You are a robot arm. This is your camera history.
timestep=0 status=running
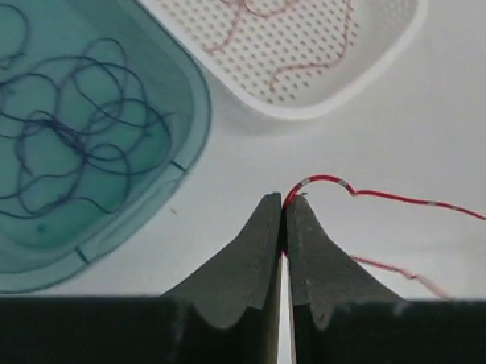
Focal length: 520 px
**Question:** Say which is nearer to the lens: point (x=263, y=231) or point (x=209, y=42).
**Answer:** Point (x=263, y=231) sits closer.

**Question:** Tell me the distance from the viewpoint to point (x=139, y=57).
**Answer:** Roughly 49.5 cm.

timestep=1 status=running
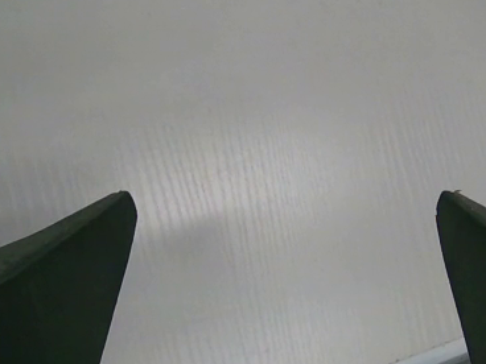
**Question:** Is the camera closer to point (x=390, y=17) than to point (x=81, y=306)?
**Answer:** Nope

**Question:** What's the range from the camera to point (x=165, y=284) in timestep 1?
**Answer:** Around 26.2 cm.

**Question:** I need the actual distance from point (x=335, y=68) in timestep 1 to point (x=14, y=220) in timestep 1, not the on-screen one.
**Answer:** The distance is about 18.5 cm.

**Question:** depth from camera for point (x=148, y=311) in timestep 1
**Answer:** 25.9 cm or so.

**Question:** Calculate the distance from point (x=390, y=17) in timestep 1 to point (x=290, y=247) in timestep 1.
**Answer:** Just about 15.3 cm.

